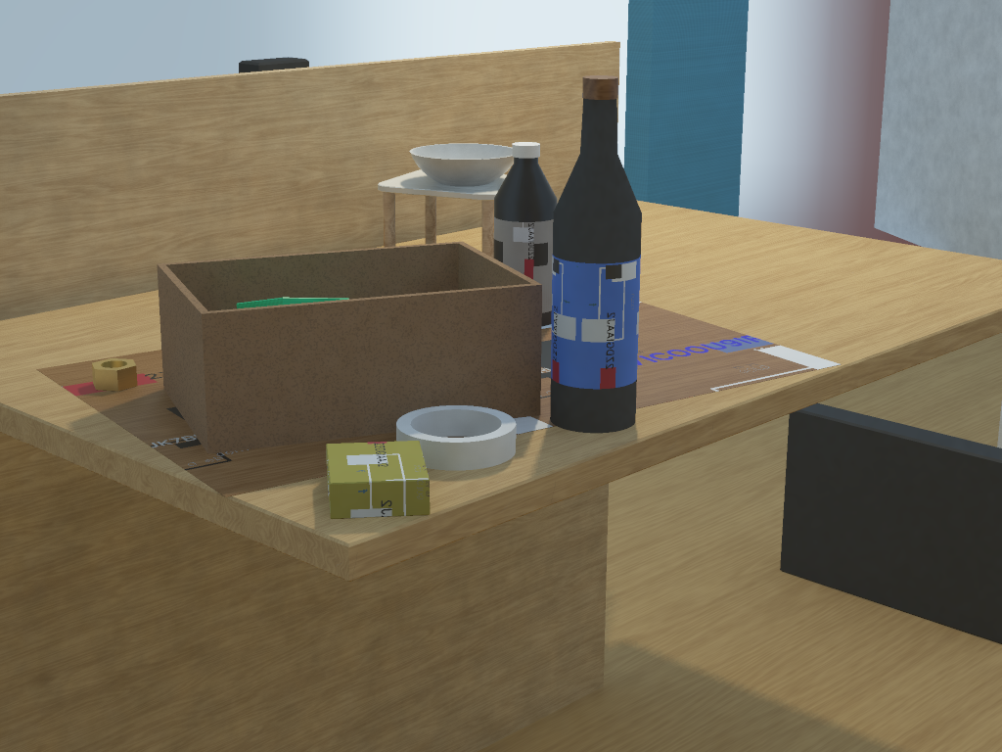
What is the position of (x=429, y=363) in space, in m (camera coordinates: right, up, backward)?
(-0.062, 0.011, -1.395)

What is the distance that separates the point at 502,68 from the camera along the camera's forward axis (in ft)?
7.533

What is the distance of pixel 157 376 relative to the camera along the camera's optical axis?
5.116 feet

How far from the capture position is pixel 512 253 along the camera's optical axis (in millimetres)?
1725

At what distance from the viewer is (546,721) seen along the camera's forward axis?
8.727 feet

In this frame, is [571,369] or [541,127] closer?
[571,369]

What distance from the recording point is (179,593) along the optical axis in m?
2.060

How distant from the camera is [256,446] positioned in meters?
1.356

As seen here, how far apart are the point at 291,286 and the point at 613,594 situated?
1.743 metres

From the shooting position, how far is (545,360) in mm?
1620

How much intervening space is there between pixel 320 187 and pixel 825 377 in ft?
2.593

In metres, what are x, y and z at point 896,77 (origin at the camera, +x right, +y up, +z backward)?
(1.582, 1.191, -6.457)

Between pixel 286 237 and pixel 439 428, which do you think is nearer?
pixel 439 428

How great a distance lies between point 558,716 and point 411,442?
149.0cm

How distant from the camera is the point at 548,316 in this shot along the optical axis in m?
1.754

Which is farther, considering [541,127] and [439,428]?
[541,127]

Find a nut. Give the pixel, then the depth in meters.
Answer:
(114, 374), 1.507 meters

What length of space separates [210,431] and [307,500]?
0.143 metres
